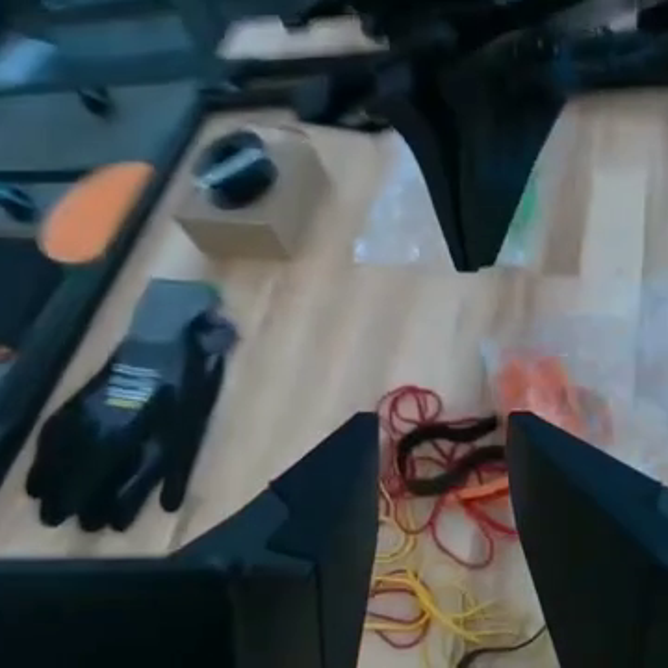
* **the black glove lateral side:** Left.
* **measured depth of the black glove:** 49.2 centimetres.
